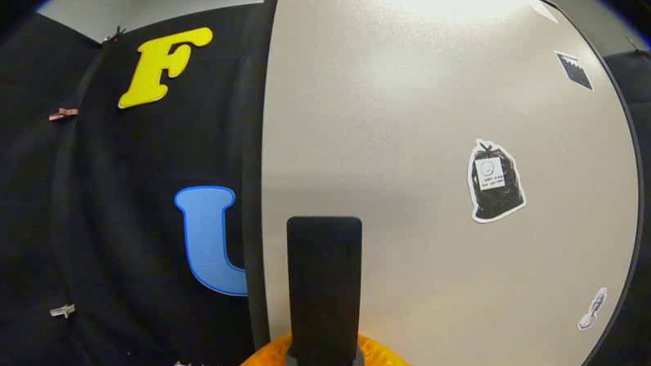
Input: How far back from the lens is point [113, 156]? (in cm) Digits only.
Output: 55.8
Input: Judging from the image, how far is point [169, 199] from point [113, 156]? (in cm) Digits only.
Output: 26.4
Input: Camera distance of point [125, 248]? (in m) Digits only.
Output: 0.503
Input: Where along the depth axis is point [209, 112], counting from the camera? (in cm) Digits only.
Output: 54.8
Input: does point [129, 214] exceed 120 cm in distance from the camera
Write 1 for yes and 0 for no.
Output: 0
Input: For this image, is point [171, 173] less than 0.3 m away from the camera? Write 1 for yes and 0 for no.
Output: 0
